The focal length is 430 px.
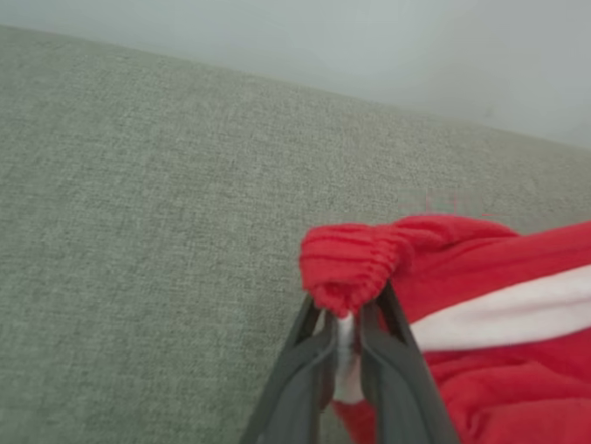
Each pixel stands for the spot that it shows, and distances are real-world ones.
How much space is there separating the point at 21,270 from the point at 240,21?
0.875 feet

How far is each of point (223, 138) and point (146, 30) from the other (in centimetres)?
21.3

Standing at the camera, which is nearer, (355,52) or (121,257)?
(121,257)

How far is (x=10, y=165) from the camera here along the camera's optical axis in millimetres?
142

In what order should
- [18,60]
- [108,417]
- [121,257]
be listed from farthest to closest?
[18,60] > [121,257] > [108,417]

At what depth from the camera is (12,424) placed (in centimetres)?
9.4

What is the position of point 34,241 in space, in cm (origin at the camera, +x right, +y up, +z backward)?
(-7.3, -0.6, -12.5)

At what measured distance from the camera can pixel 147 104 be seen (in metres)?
0.18

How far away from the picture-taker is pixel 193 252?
5.17 inches

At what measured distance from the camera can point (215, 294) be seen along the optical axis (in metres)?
0.12

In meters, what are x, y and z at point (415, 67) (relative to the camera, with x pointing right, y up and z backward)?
(0.099, 0.127, -0.347)

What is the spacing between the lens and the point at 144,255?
0.419 feet

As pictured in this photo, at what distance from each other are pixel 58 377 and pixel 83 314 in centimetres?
1.7

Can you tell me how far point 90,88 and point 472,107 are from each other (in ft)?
1.02

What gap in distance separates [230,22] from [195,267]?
25.9cm

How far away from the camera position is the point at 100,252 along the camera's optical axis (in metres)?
0.13

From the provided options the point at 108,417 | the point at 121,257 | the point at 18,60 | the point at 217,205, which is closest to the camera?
the point at 108,417

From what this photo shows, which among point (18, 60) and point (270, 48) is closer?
point (18, 60)

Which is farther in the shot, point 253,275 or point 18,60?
point 18,60

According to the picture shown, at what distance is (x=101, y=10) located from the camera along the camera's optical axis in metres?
0.33

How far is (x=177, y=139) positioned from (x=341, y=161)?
65mm

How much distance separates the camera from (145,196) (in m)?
0.14

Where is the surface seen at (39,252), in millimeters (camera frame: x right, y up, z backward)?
(-70, -8, -123)
